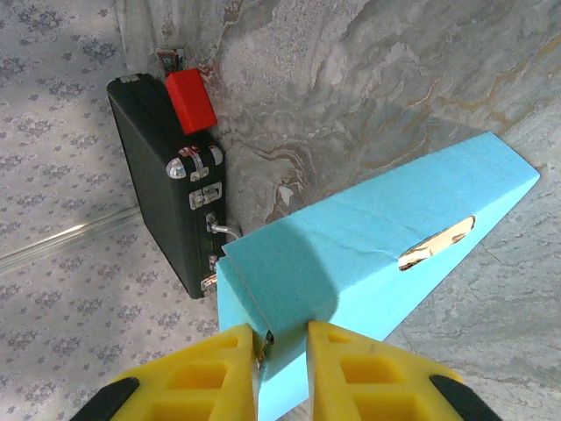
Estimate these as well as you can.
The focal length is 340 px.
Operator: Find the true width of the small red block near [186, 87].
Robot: 37 mm
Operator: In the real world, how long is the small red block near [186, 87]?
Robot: 60 mm
